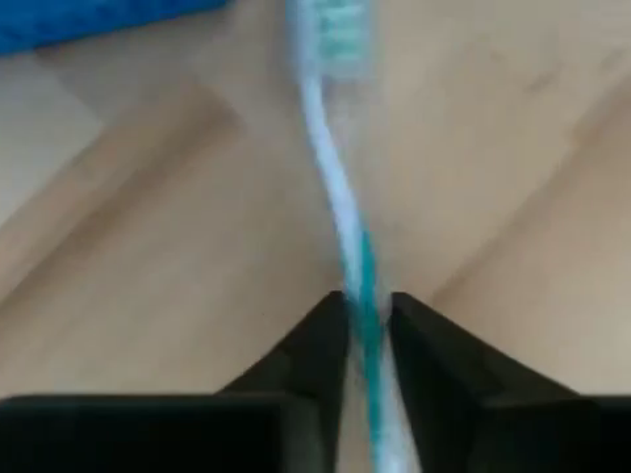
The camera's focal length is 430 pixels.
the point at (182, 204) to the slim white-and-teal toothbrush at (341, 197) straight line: 1.6in.
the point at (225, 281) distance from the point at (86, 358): 1.6in.
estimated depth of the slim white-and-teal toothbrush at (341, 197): 4.5in.
